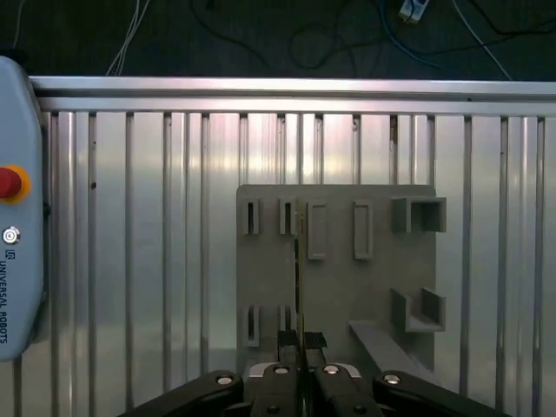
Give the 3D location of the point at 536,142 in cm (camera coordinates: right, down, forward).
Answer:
(27.8, -7.6, 36.4)

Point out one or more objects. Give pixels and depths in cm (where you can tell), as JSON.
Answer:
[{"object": "ram", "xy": [300, 261]}, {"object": "tray", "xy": [382, 278], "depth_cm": 35.5}, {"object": "red button", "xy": [10, 182]}]

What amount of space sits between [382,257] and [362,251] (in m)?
0.025

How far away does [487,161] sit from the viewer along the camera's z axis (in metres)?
0.364

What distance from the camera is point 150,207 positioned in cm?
36.1

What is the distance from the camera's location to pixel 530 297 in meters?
0.365

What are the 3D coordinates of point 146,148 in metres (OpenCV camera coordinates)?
(-0.137, -0.069, 0.361)

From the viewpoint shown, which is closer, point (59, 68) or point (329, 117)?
point (329, 117)

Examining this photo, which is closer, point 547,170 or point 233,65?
point 547,170

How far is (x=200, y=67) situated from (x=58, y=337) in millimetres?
1023

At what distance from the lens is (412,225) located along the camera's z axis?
356 mm

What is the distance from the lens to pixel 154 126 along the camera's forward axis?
14.20 inches

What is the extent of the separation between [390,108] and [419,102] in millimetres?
31

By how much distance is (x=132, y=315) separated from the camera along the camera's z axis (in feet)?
1.188

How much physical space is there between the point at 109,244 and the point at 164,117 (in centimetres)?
14.6

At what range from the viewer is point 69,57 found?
1.176 meters

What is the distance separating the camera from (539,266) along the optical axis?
0.364 meters
